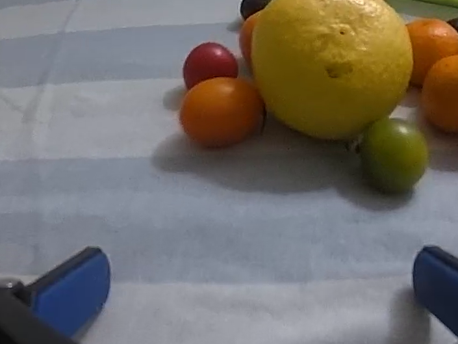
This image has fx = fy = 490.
Prompt: To set a cup at the far right of the pair in the image, next to which object should it go, the green cherry tomato located at (394, 155) or the red cherry tomato located at (210, 62)?
(A) the red cherry tomato (B) the green cherry tomato
Response: B

Prompt: If the camera turned away from the green cherry tomato located at (394, 155) by mistake, from which edge of the view would the green cherry tomato located at (394, 155) leave, left or right?
(A) left (B) right
Response: B

Prompt: Mirror the photo across its vertical centre line. From the large round yellow citrus located at (332, 60), which way is the red cherry tomato located at (210, 62) now, left or right?
(A) right (B) left
Response: A

Prompt: Were the large round yellow citrus located at (332, 60) swapped with the orange cherry tomato located at (221, 111), would the large round yellow citrus located at (332, 60) move toward the left side of the frame?
(A) yes (B) no
Response: A

Prompt: In a coordinate system for this image where y increases upward, would the large round yellow citrus located at (332, 60) get a lower y value than the green cherry tomato located at (394, 155)?
(A) no (B) yes
Response: A

